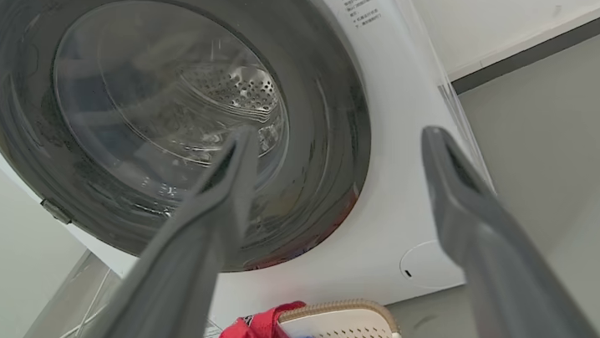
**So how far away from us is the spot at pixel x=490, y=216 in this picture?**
Approximately 0.081 m.

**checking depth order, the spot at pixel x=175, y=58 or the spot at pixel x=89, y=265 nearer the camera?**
The spot at pixel x=175, y=58 is nearer.

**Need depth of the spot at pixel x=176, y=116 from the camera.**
Its depth is about 0.579 m.

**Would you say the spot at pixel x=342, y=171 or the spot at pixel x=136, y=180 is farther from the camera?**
The spot at pixel x=136, y=180 is farther.

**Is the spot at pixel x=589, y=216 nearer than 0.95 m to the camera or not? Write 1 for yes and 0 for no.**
1

